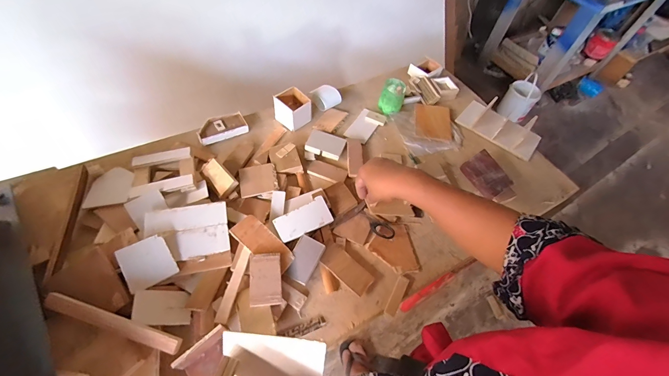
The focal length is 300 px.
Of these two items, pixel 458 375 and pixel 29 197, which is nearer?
pixel 458 375

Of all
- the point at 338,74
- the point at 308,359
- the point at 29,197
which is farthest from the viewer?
the point at 338,74

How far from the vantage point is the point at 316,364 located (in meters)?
0.31

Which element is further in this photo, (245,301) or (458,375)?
(245,301)

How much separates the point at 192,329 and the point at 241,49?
1.00 m

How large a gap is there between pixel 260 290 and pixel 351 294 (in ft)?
0.50

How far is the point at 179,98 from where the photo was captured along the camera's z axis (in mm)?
1050

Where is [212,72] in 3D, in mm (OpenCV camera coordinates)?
(-457, -431, 1117)

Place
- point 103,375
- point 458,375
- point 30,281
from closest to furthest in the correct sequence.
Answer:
point 458,375
point 103,375
point 30,281

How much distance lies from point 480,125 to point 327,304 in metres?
0.64

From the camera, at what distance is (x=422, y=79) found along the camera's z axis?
2.879 feet

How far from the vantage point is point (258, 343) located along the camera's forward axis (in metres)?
0.32

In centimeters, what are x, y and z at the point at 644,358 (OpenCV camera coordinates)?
(17.9, 9.9, 17.3)

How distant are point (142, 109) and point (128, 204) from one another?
603 millimetres

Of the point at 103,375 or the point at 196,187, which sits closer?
the point at 103,375

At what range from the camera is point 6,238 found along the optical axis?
19.52 inches

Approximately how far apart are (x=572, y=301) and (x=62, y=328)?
601mm

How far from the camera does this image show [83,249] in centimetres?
51.2

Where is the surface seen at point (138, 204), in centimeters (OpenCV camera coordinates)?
(-34.8, 2.9, 53.1)

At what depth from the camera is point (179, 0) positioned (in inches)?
40.19

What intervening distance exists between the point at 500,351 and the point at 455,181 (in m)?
0.48

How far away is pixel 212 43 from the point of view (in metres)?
1.10

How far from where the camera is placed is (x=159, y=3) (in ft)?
3.31
